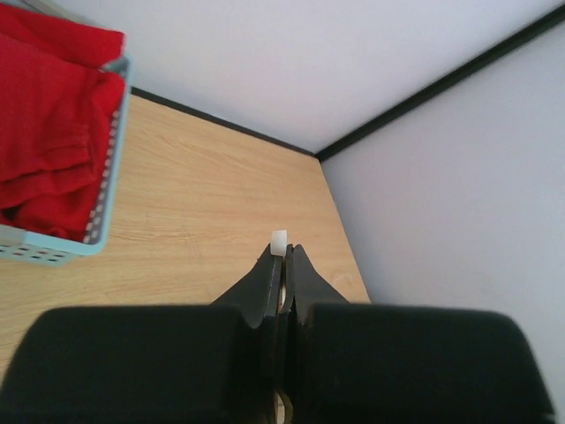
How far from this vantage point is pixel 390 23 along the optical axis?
2.062 feet

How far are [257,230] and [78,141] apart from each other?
36.1cm

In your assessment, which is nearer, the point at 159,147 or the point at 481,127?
the point at 159,147

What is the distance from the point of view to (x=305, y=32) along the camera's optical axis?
0.591 m

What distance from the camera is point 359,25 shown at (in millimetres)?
612

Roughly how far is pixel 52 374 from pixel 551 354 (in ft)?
3.125

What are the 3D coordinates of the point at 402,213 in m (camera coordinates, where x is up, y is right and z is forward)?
(-0.001, 0.319, 0.923)

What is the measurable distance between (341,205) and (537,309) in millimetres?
531

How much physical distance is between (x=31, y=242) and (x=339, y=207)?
0.847 metres

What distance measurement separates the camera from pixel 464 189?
83.1 cm

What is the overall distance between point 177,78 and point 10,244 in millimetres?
421

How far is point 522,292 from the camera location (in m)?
0.756

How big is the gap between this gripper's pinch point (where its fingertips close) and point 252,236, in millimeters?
489

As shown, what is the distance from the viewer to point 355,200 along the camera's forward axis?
1006mm

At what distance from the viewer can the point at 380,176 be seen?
963 millimetres

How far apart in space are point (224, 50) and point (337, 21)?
0.659 feet

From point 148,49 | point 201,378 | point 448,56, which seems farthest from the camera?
point 448,56

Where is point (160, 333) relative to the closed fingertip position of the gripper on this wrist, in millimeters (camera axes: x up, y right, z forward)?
(6, -5, -117)

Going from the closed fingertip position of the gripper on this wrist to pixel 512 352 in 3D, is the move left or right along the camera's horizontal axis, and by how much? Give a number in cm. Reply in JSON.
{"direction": "right", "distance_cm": 2.7}

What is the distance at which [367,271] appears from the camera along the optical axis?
0.978 m

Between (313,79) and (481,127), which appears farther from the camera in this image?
(481,127)

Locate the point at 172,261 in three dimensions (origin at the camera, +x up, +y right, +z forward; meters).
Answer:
(-0.067, -0.153, 0.478)

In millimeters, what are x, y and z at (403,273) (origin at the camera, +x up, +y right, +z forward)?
(-161, 320, 918)

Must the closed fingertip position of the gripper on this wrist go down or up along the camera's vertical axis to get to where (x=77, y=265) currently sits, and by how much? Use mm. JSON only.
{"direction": "down", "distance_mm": 40}

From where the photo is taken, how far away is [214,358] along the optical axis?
1.27 inches

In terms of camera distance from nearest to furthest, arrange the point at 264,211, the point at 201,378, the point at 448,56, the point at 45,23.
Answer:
the point at 201,378, the point at 45,23, the point at 264,211, the point at 448,56

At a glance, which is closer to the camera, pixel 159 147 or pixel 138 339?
pixel 138 339
